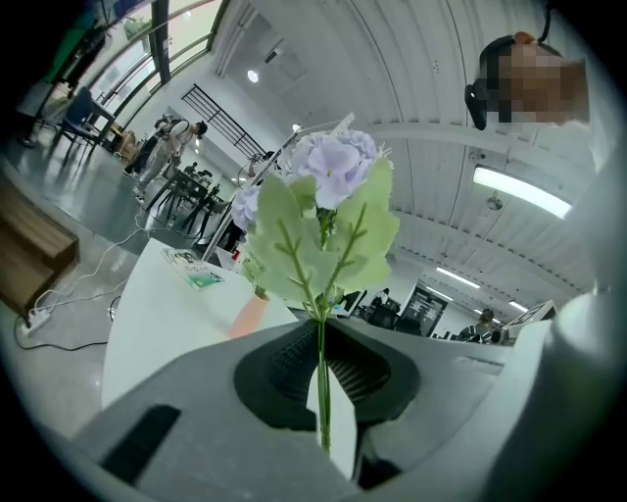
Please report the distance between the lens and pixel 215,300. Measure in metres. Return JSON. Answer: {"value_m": 0.38}
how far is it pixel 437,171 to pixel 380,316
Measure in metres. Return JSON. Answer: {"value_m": 2.65}
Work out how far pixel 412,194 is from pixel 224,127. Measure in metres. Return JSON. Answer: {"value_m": 6.11}
